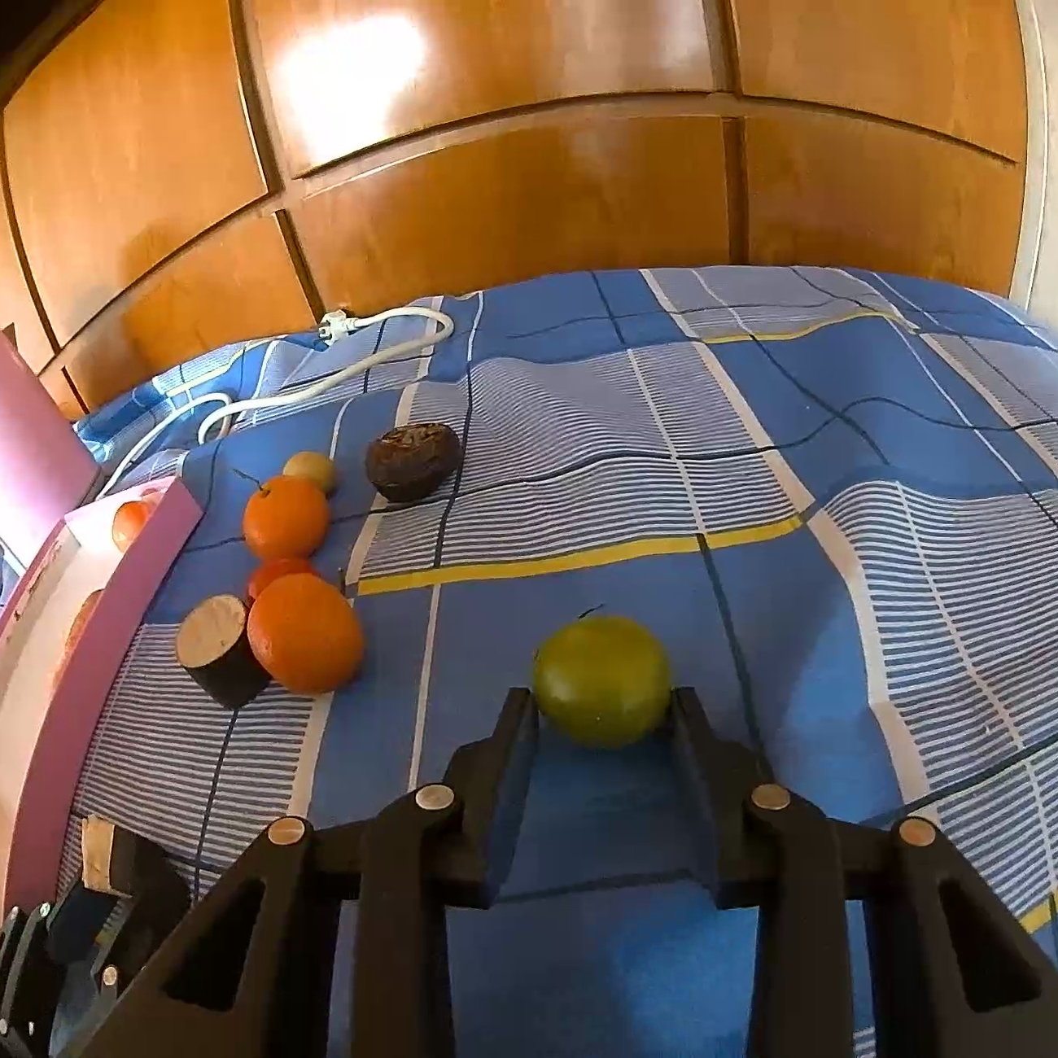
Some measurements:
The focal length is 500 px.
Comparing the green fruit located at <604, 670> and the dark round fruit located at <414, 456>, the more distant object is the dark round fruit.
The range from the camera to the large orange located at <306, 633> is 5 inches.
